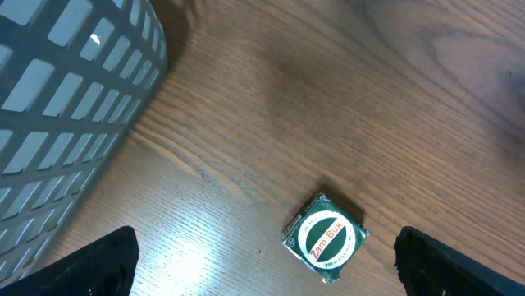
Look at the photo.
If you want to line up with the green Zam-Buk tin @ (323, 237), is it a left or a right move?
right
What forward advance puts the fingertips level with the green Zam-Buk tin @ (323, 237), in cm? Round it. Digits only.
13
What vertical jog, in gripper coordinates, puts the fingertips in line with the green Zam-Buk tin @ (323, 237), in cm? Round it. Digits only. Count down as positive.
12
